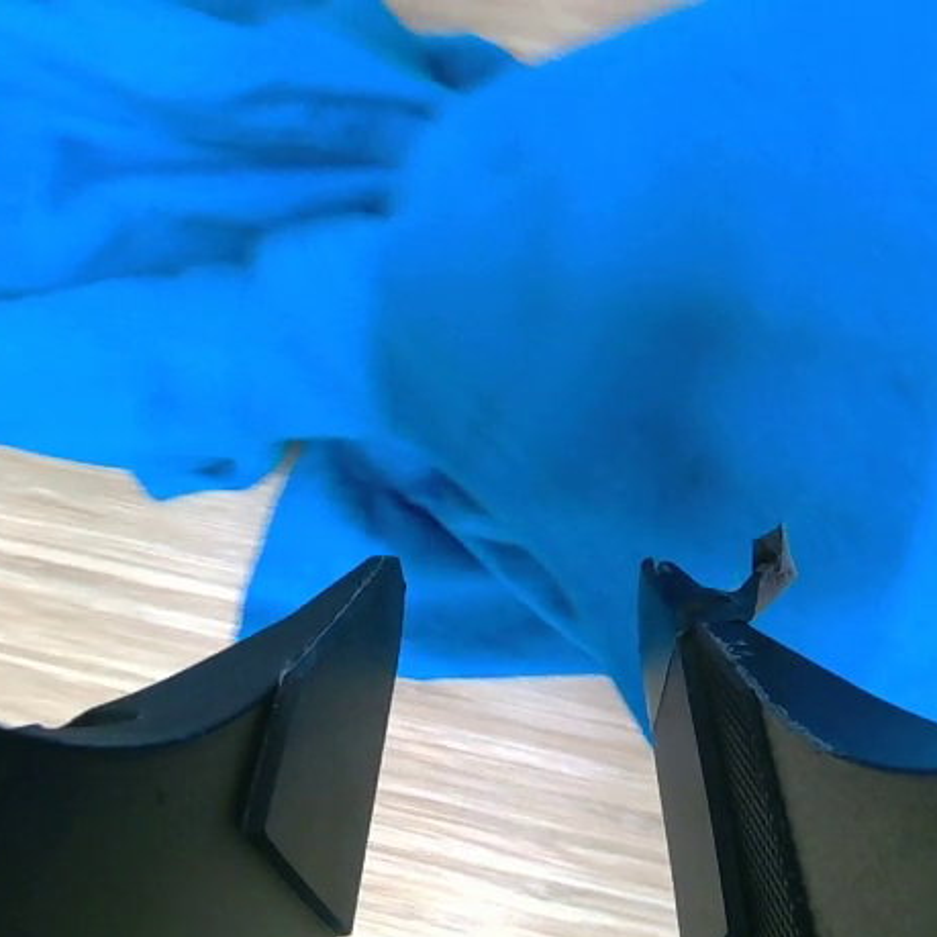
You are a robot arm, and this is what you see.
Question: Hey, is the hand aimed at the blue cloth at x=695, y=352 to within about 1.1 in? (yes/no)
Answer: no

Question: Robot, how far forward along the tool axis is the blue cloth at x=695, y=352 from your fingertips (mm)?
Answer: 32 mm

